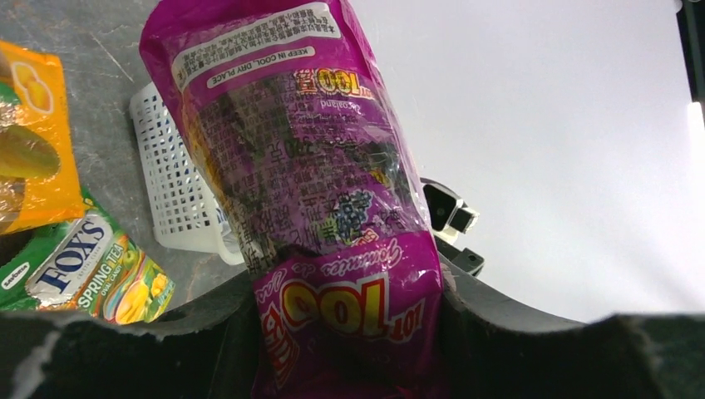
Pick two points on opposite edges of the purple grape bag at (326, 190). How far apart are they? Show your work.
Physical size ≈ 5.2 cm
Opposite edges: (231, 222), (412, 162)
Size in the image = √((412 − 231)² + (222 − 162)²) = 191 px
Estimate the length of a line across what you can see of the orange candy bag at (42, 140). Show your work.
Physical size ≈ 12.5 cm
Opposite edges: (42, 54), (42, 224)
Size in the image = 224 − 54 = 170 px
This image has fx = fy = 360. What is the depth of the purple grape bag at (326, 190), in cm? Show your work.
Depth = focal length × physical size / size in the image = 360 × 5.2 / 191 = 9.8 cm
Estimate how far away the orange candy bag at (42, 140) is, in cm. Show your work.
Depth = focal length × physical size / size in the image = 360 × 12.5 / 170 = 26.5 cm
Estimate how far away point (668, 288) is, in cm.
76.9
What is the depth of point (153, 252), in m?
0.437
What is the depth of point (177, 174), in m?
0.417
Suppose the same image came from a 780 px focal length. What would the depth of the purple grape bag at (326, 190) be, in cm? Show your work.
Depth = focal length × physical size / size in the image = 780 × 5.2 / 191 = 21.2 cm
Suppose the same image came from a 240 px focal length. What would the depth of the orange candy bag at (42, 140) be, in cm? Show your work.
Depth = focal length × physical size / size in the image = 240 × 12.5 / 170 = 17.6 cm
